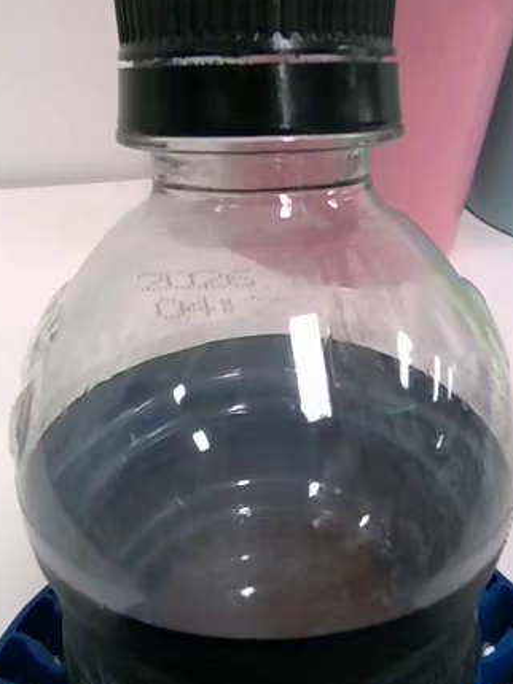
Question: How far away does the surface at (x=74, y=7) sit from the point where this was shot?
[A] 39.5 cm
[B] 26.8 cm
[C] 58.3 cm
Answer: A

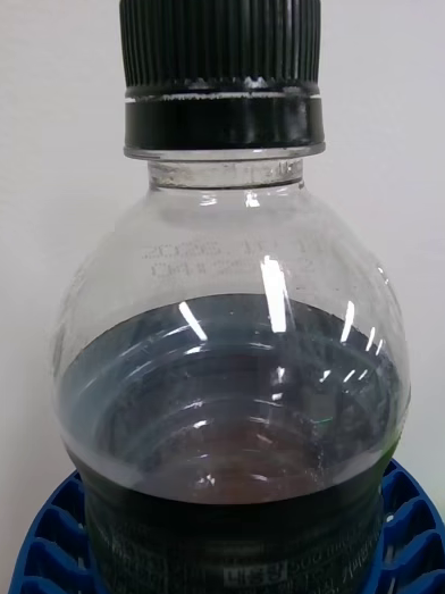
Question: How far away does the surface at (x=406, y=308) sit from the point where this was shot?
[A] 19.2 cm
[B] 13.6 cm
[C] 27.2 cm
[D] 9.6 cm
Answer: C

